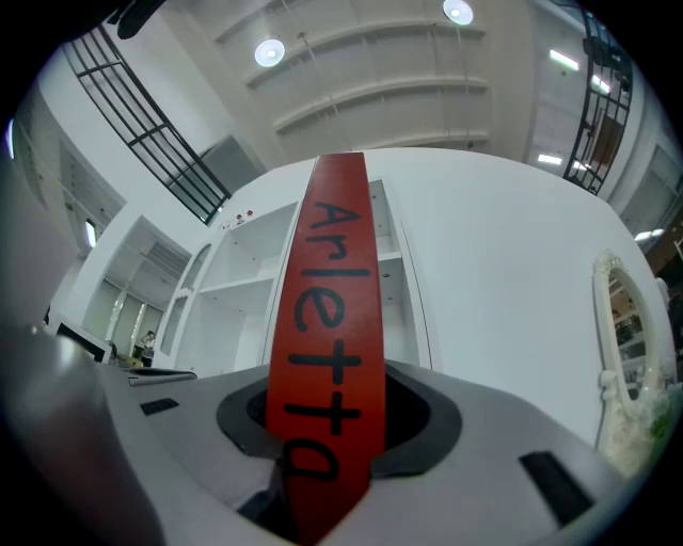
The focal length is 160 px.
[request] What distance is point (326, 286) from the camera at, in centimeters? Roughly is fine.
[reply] about 8 cm
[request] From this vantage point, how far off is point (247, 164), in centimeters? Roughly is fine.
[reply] about 307 cm
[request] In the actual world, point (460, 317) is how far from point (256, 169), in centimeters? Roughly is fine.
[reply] about 458 cm
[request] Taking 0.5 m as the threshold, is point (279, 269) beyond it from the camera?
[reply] no
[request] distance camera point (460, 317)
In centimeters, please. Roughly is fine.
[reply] about 40 cm
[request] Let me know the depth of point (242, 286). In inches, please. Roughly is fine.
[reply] about 17 in
